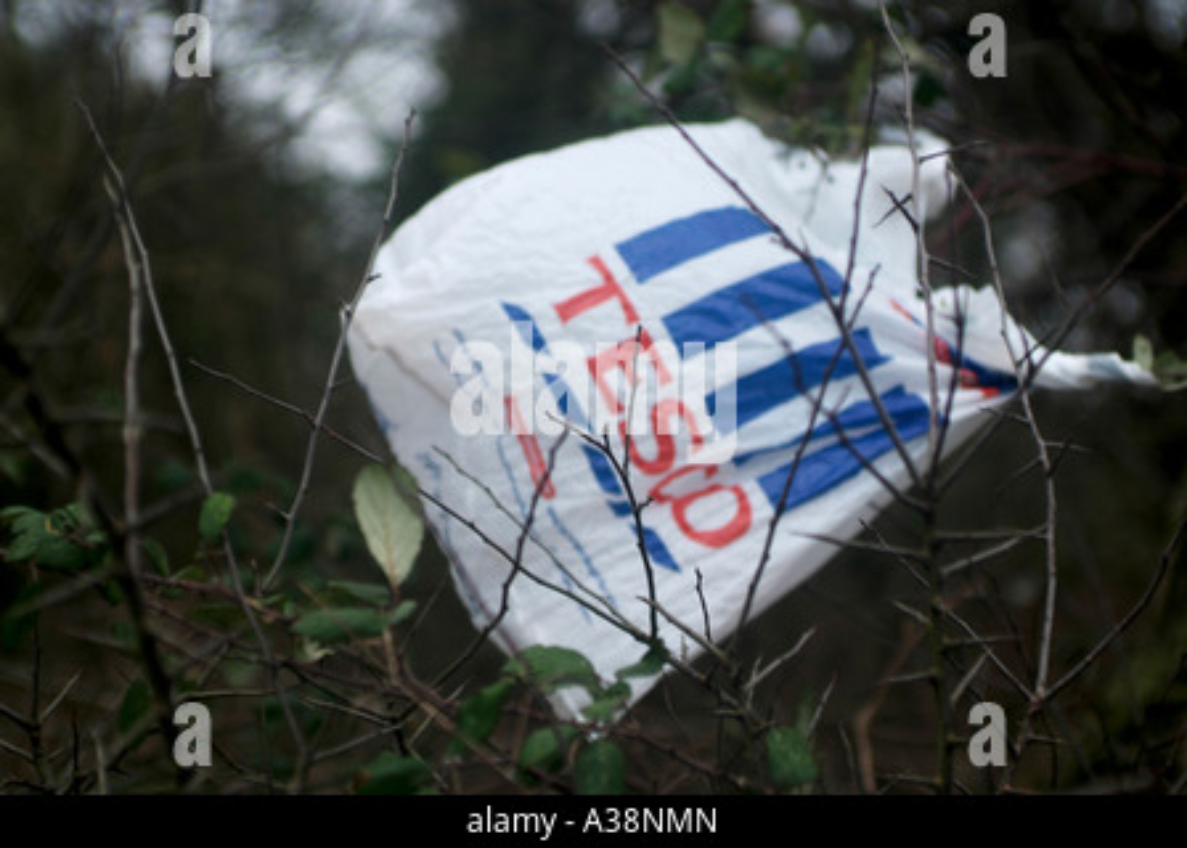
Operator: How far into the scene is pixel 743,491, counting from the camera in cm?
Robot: 90.9 cm.
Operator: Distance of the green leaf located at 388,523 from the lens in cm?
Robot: 79.6 cm.
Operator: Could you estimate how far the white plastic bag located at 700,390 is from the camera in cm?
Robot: 90.8 cm.
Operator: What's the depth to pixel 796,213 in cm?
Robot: 100.3 cm.
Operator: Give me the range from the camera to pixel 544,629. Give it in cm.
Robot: 92.5 cm.
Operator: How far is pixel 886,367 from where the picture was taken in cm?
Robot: 91.9 cm.
